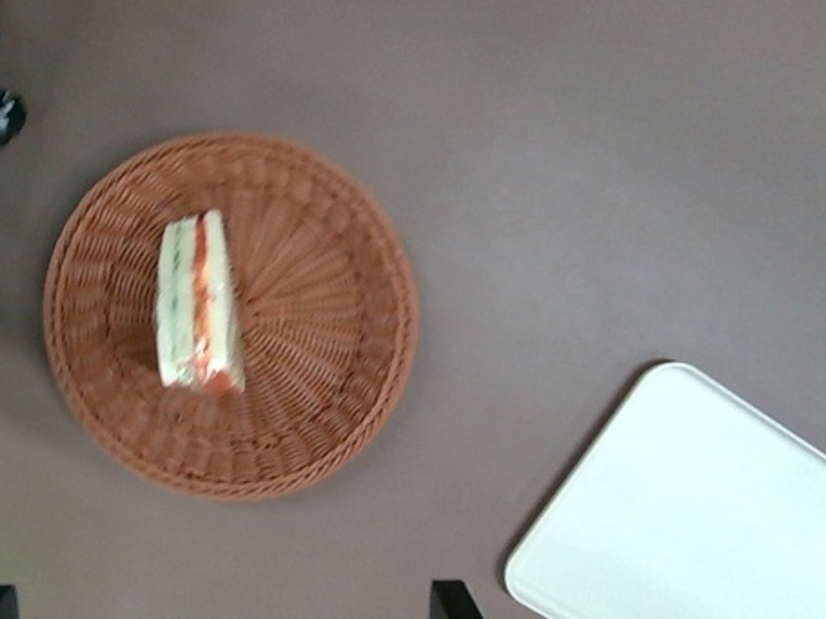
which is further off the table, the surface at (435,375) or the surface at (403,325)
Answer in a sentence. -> The surface at (403,325) is higher.
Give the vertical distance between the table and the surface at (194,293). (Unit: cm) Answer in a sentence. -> Its height is 8.7 cm.
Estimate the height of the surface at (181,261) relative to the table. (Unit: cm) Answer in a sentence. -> It's 6.3 cm up.
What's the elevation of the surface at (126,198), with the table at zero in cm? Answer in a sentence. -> Its height is 3.8 cm.
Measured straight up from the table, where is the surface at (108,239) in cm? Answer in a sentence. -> It's 2.7 cm up.
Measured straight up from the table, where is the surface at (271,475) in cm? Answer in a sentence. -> Its height is 4.5 cm.
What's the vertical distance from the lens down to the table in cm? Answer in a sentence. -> The camera is at 60.6 cm.
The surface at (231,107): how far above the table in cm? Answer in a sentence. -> It's 0.0 cm up.
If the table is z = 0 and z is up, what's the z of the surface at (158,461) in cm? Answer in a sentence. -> It's 4.4 cm up.
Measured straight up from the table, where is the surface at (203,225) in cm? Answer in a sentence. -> It's 4.3 cm up.
